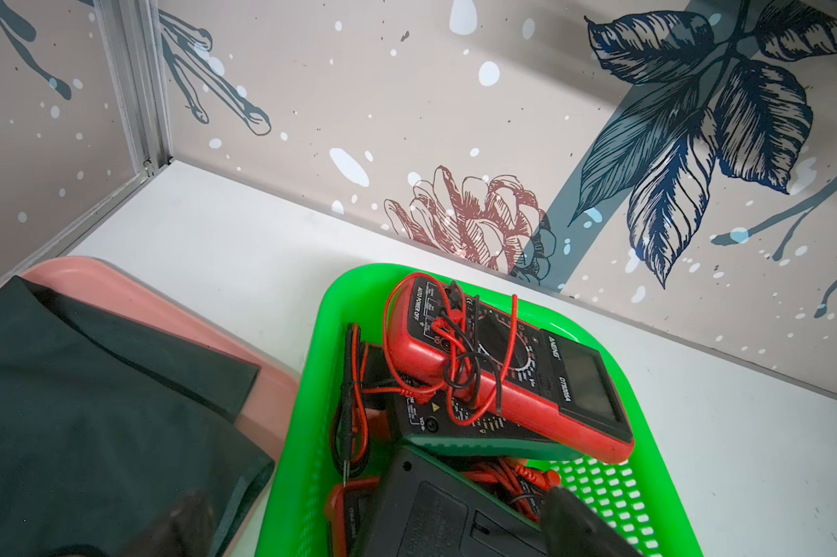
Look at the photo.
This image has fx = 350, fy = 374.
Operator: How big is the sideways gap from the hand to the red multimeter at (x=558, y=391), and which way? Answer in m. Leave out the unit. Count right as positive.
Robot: 0.127
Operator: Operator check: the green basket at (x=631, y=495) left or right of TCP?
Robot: right
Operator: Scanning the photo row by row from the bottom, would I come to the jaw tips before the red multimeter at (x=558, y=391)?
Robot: yes
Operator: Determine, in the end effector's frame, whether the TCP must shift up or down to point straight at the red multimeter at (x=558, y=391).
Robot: down
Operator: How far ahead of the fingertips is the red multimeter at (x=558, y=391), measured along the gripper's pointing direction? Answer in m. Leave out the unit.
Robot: 0.131
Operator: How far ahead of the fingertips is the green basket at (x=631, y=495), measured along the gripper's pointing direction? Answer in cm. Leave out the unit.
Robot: 10.8
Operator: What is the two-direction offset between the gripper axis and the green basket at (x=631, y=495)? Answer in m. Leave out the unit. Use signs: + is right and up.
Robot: [0.187, -0.145]
